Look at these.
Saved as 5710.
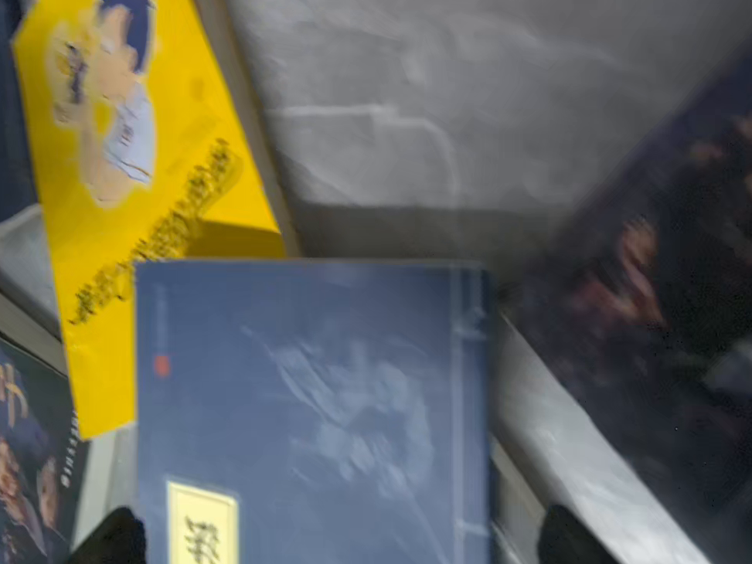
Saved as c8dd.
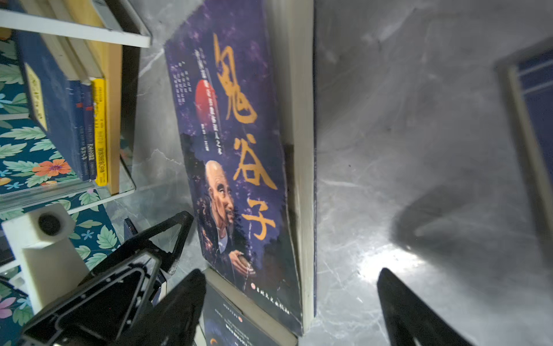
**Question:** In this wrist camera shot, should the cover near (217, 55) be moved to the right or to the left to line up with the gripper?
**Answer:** right

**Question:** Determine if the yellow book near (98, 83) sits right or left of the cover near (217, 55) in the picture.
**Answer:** left

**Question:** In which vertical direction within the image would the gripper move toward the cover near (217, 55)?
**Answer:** up

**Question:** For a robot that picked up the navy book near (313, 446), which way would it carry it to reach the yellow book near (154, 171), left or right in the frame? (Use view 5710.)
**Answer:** left

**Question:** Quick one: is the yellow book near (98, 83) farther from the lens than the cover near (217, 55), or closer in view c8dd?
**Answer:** farther

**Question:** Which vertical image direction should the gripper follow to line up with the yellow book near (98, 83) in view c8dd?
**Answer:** up

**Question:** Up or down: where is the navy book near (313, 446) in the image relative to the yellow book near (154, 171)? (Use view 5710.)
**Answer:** down

